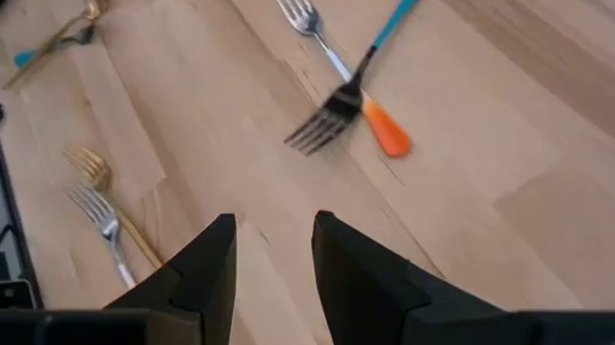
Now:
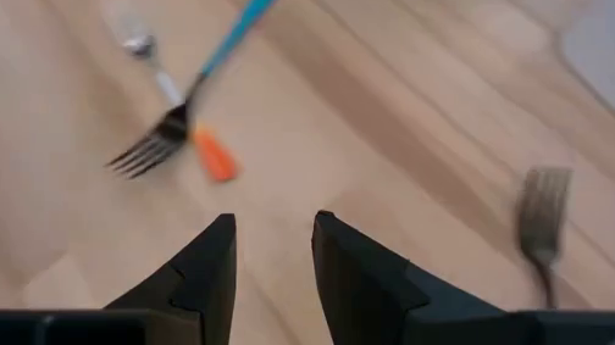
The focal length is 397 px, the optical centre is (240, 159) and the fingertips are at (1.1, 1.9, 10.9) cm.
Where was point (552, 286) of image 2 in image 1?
out of view
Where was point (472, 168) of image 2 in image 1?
out of view
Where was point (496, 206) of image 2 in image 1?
out of view
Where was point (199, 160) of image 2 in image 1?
[371, 135]
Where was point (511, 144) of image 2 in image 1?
out of view
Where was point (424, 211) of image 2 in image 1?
out of view
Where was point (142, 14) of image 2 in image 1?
out of view
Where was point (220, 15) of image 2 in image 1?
out of view
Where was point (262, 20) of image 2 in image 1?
out of view
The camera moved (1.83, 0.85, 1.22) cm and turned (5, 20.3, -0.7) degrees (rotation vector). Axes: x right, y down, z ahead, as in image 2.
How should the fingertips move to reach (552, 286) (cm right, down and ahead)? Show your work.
In image 1: out of view, so can't triangulate
Estimated depth ≈ 21.6 cm
Right of the camera ≈ 17.3 cm
Down from the camera ≈ 7.1 cm
Offset = (right, down, depth) - fingertips = (17.3, 7.1, 21.6) - (1.1, 1.9, 10.9) = (16.2, 5.2, 10.7) cm
Between the fingers? no
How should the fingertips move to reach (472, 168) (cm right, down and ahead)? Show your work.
In image 1: out of view, so can't triangulate
Estimated depth ≈ 24.2 cm
Right of the camera ≈ 14.3 cm
Down from the camera ≈ 0.6 cm
Offset = (right, down, depth) - fingertips = (14.3, 0.6, 24.2) - (1.1, 1.9, 10.9) = (13.2, -1.3, 13.3) cm
Between the fingers? no
